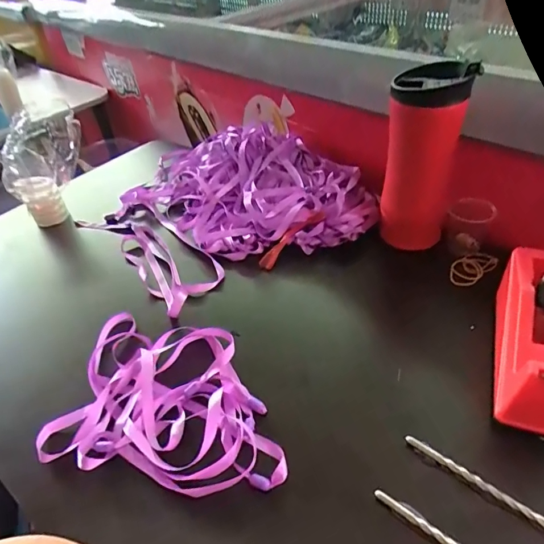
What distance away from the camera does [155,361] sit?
0.399m

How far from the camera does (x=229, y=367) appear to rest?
0.393 m

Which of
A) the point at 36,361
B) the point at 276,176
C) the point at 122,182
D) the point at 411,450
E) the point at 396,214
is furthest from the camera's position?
the point at 122,182

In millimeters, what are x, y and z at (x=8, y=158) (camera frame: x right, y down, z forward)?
(-341, -147, 552)

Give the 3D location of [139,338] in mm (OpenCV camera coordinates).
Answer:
(-136, 69, 438)

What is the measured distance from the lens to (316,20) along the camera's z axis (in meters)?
1.234

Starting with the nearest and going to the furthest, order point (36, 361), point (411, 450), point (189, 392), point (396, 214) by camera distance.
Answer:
point (411, 450) → point (189, 392) → point (396, 214) → point (36, 361)

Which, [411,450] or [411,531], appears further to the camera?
[411,450]

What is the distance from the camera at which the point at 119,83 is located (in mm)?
1190

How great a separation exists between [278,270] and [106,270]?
9.14 inches

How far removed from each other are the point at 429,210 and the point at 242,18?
715 millimetres

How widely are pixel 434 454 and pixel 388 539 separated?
6.9 cm

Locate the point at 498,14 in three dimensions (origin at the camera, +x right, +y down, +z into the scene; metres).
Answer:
(1.199, -1.365, 2.260)

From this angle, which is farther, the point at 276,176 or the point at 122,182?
the point at 122,182

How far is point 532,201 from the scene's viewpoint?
47.5 cm

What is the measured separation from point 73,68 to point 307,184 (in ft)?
4.480

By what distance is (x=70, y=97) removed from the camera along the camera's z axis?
167.3cm

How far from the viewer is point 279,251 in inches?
20.27

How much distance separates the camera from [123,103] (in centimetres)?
122.5

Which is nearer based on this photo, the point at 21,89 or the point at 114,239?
the point at 114,239

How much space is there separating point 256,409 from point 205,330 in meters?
0.096

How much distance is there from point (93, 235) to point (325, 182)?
0.336m

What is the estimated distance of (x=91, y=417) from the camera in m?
0.375
